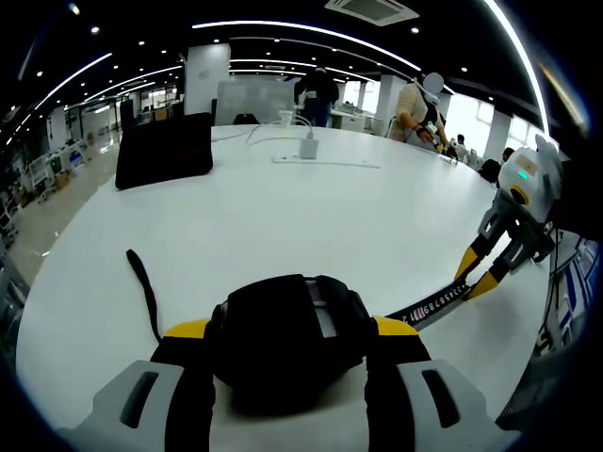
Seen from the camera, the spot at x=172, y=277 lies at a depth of 17.6 centimeters.
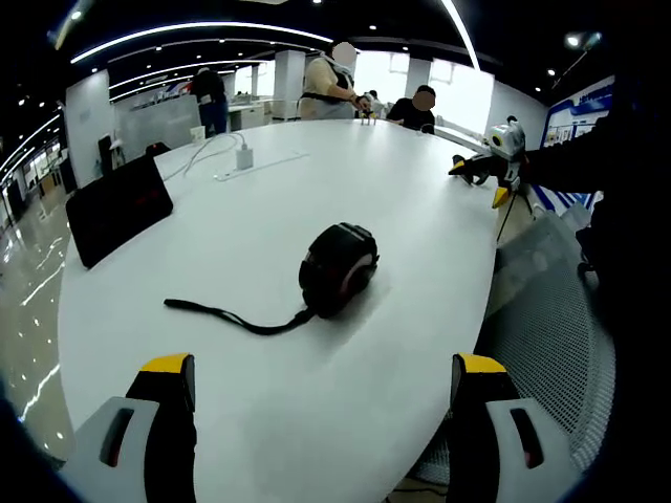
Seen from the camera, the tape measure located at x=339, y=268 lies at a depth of 19.0 centimeters.
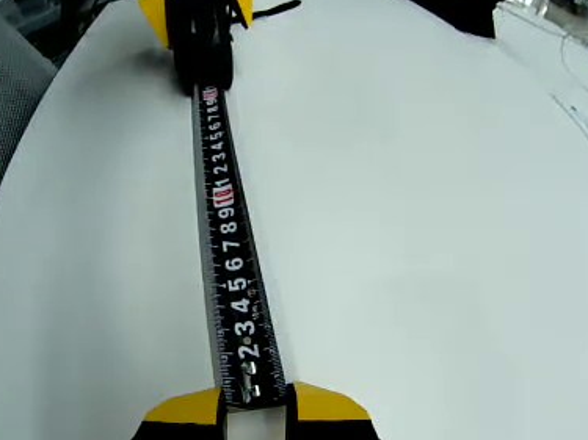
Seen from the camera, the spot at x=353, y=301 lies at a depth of 14.8 centimeters.
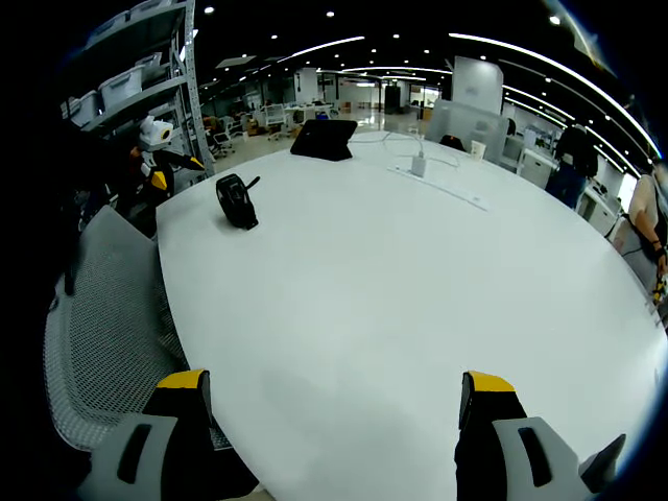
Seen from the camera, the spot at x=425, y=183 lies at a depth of 47.0 centimeters.
